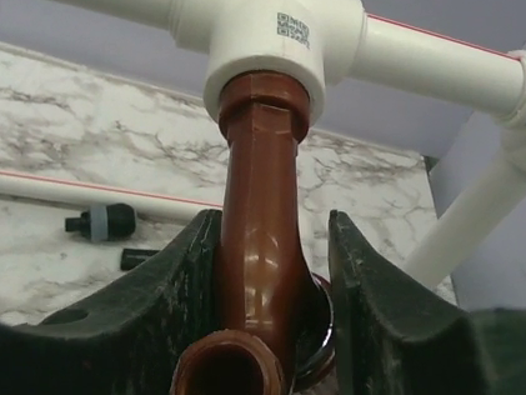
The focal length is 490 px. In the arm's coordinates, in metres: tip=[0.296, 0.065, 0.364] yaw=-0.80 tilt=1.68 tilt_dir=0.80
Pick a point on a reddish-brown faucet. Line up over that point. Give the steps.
Reddish-brown faucet: at (235, 381)
Where the gripper would land: (277, 224)
Offset right in the image ≈ -0.013 m
Offset up in the image ≈ -0.060 m
Image right, in the arm's axes = (cos(yaw), sin(yaw)) = (cos(-0.80), sin(-0.80)) = (0.697, -0.717)
Image up, in the arm's axes = (-sin(yaw), cos(yaw)) = (0.717, 0.697)
Move = offset right · image right + offset up · image up = -0.013 · (0.697, -0.717) + (-0.060) · (0.717, 0.697) = (-0.052, -0.032) m
Goal = tip + move = (0.296, 0.065) + (-0.052, -0.032) = (0.244, 0.033) m
Length of the move = √((-0.052)² + (-0.032)²) = 0.061 m
Lined up before moving (within 0.02 m)? 0.061 ≥ 0.02, so no
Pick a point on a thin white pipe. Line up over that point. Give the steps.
Thin white pipe: at (476, 211)
Where the gripper would land: (277, 224)
Offset right in the image ≈ 0.116 m
Offset up in the image ≈ 0.068 m
Image right, in the arm's axes = (cos(yaw), sin(yaw)) = (cos(-0.80), sin(-0.80)) = (0.697, -0.717)
Image up, in the arm's axes = (-sin(yaw), cos(yaw)) = (0.717, 0.697)
Move = offset right · image right + offset up · image up = 0.116 · (0.697, -0.717) + 0.068 · (0.717, 0.697) = (0.130, -0.036) m
Goal = tip + move = (0.296, 0.065) + (0.130, -0.036) = (0.426, 0.029) m
Length of the move = √(0.130² + (-0.036)²) = 0.135 m
Lined up before moving (within 0.02 m)? 0.135 ≥ 0.02, so no
